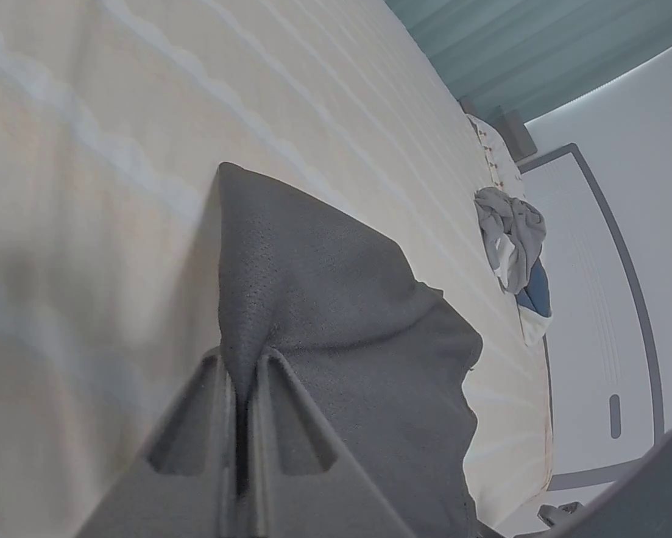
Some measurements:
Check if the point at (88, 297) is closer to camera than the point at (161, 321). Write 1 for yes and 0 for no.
1
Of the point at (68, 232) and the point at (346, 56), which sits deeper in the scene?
the point at (346, 56)
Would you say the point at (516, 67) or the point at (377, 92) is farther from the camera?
the point at (516, 67)
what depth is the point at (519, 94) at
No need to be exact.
157 centimetres
